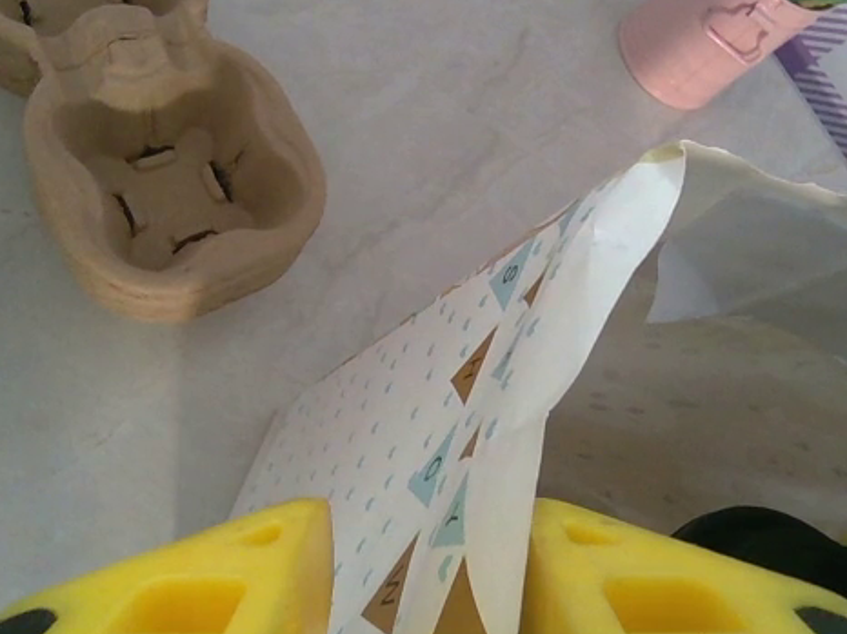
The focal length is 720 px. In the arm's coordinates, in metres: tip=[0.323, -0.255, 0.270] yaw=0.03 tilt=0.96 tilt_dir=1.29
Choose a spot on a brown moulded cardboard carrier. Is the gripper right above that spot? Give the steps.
Brown moulded cardboard carrier: at (177, 169)
Where the gripper would land: (424, 537)
Offset right in the image ≈ -0.032 m
Offset up in the image ≈ 0.170 m
Image right, in the arm's axes = (cos(yaw), sin(yaw)) = (cos(0.03), sin(0.03)) = (1.000, 0.030)
Image up, in the arm's axes = (-sin(yaw), cos(yaw)) = (-0.030, 1.000)
Move = offset right * image right + offset up * image up = -0.032 * (1.000, 0.030) + 0.170 * (-0.030, 1.000) = (-0.037, 0.169) m
Goal = tip + move = (0.323, -0.255) + (-0.037, 0.169) = (0.286, -0.086) m
Length of the move = sqrt((-0.037)^2 + 0.169^2) = 0.173 m
Lined up (within 0.02 m)? 0.173 >= 0.02, so no
